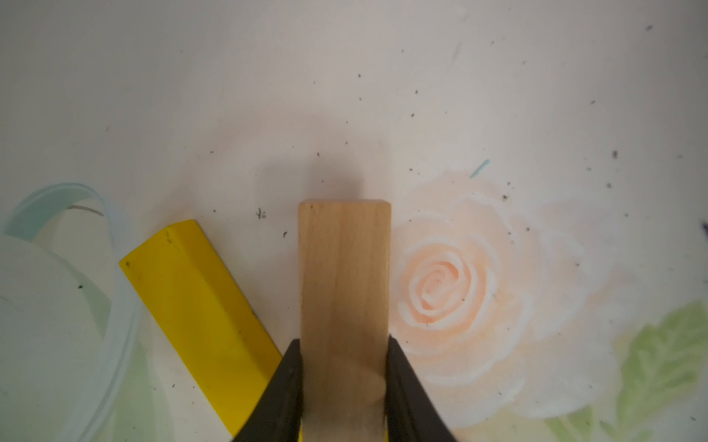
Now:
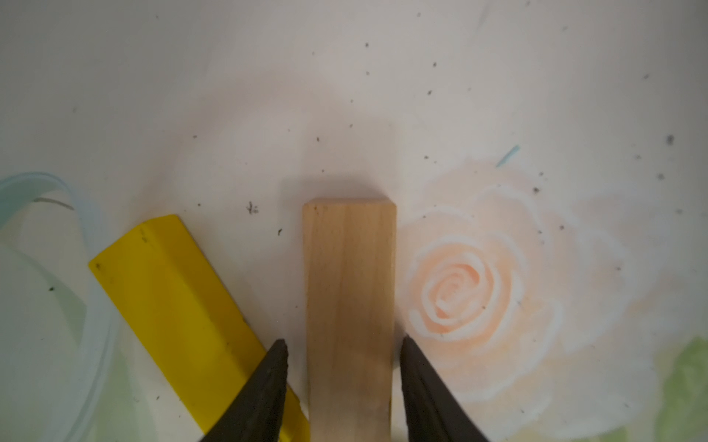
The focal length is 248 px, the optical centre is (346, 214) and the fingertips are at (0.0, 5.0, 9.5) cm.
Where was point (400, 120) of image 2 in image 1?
[388, 138]
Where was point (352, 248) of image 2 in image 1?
[348, 247]
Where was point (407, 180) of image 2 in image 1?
[395, 189]
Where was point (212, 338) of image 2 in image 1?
[227, 327]
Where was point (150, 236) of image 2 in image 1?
[174, 238]
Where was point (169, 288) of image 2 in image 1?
[190, 283]
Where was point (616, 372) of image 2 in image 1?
[580, 356]
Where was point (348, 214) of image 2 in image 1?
[344, 212]
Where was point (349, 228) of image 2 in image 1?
[344, 226]
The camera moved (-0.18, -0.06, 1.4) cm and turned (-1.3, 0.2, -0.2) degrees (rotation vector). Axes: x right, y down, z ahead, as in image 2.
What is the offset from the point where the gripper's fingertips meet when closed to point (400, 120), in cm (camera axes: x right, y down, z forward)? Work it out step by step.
In image 1: (388, 138)
Lens distortion: small
With the camera's turn undone = (388, 138) rotated by (1.3, -0.2, 0.2) degrees = (388, 132)
Parallax in x = 388 − 400 = -12 px
Pixels from centre = 388 − 346 = 42 px
Depth = (focal length × move right − pixels from centre × move ahead) ÷ parallax = (248 × (-0.18) − 42 × 1.4) ÷ (-12) = (-44.64 − 58.8) ÷ (-12) = -103.44 ÷ (-12) = 8.6 cm
Right of the camera ≈ 1.9 cm
Down from the camera ≈ -3.0 cm
From the fingertips = (right, down, depth) − fingertips = (1.9, -3.0, 8.6) − (0.0, 5.0, 9.5) = (1.9, -8.0, -0.9) cm
Between the fingers? no
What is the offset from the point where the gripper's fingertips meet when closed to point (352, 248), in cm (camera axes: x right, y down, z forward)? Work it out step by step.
In image 1: (348, 247)
Lens distortion: small
With the camera's turn undone = (348, 247) rotated by (1.3, -0.2, 0.2) degrees = (347, 241)
Parallax in y = 241 − 248 = -7 px, too small to triangulate
Depth by eye ≈ 8.0 cm
Right of the camera = (x − centre x) × depth ÷ focal length = (352 − 346) × 8.0 ÷ 248 = 0.2 cm
Down from the camera = (y − centre y) × depth ÷ focal length = (248 − 214) × 8.0 ÷ 248 = 1.1 cm
From the fingertips = (right, down, depth) − fingertips = (0.2, 1.1, 8.0) − (0.0, 5.0, 9.5) = (0.2, -3.9, -1.5) cm
Between the fingers? no
